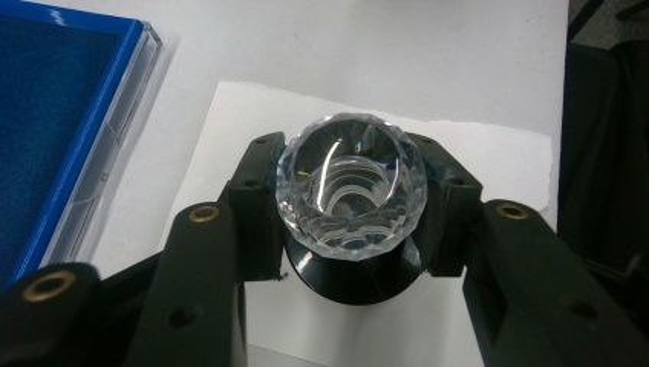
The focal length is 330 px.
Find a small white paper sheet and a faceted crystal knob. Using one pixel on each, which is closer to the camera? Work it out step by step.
Small white paper sheet: at (410, 331), depth ≈ 12.3 cm
Faceted crystal knob: at (349, 168), depth ≈ 9.8 cm
Depths: 9.8 < 12.3
Closer to the camera: faceted crystal knob
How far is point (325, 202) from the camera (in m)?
0.096
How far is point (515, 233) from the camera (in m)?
0.070
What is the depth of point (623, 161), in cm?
19.6
